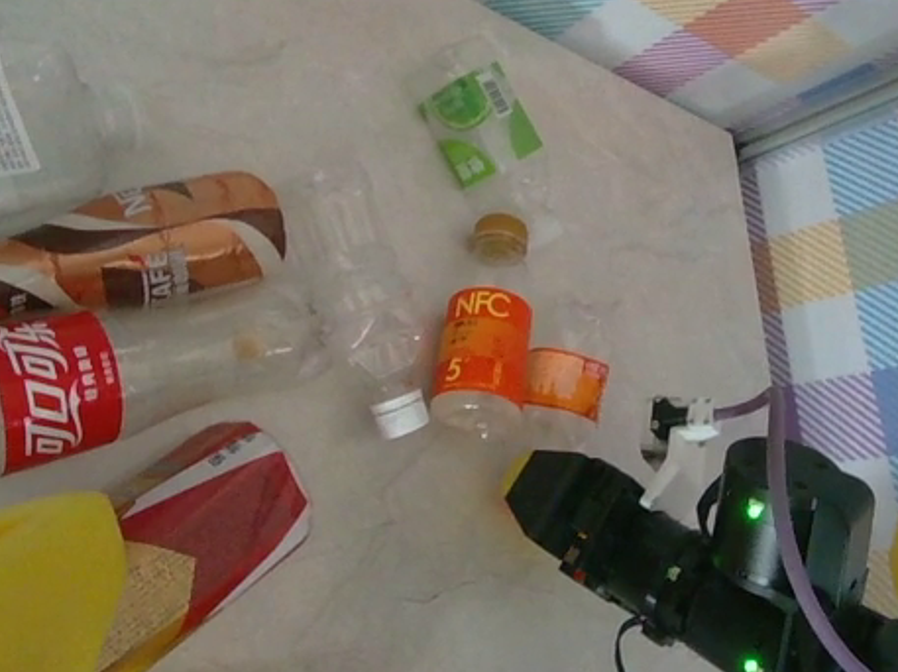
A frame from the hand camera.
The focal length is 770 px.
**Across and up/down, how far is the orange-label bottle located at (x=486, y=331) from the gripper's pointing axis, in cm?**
left by 0.8 cm, then down by 19.7 cm

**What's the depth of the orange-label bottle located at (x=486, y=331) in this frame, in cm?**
about 49.4 cm

